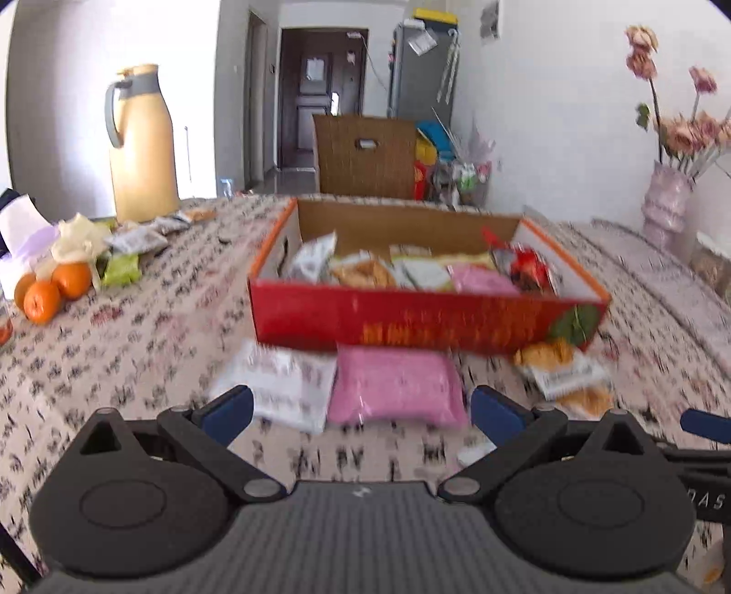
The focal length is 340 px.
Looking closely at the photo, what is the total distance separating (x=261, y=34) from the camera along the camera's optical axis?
9.411 ft

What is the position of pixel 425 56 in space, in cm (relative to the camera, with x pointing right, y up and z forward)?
(53.9, 214.0, 235.3)

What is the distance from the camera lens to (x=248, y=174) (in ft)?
11.190

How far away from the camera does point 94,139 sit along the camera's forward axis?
207.9cm

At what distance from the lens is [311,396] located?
0.228m

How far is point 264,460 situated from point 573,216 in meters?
1.363

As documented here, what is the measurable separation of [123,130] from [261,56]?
3728 millimetres

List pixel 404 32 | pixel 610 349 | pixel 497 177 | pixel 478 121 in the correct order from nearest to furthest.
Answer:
pixel 610 349 < pixel 497 177 < pixel 478 121 < pixel 404 32

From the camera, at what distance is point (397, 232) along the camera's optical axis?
0.457 meters

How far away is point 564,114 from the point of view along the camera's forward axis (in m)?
1.093

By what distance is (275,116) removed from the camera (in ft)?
13.137

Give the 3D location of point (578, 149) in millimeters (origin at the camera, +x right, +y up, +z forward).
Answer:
(843, 607, 1041)

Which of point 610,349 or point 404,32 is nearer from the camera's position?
point 610,349

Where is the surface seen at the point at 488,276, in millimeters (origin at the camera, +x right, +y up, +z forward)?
(123, 28, 322)

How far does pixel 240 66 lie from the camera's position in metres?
2.509

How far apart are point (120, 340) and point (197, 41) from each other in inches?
108.76

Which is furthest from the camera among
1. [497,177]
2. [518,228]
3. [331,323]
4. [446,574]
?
[497,177]

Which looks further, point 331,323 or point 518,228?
point 518,228

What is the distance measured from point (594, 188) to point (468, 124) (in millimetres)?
1581

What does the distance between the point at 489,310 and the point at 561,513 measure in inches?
8.81

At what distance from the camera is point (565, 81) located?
3.363 feet

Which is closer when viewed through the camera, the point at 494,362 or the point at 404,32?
the point at 494,362

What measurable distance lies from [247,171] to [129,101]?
10.660ft
